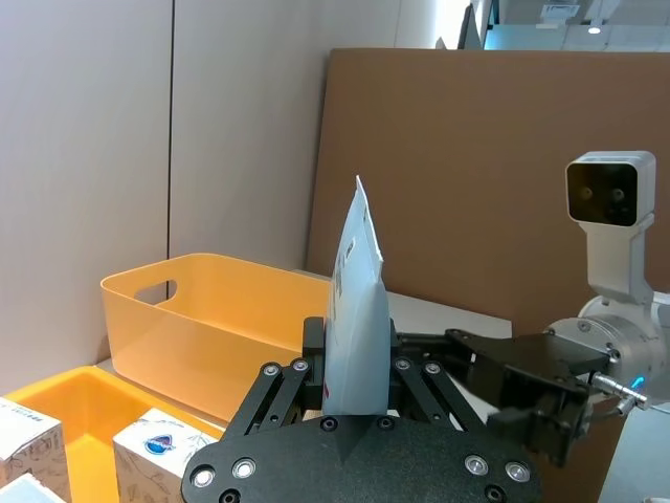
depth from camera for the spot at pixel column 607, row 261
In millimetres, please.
278 millimetres.
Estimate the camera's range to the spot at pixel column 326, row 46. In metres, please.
0.888 metres.
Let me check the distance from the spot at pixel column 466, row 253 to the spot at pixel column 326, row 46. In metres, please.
0.533 metres.
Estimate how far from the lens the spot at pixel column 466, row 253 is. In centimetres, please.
83.5 centimetres.
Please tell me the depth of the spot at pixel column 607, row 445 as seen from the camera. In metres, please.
0.751 metres.
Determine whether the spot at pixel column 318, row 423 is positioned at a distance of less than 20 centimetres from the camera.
Yes.
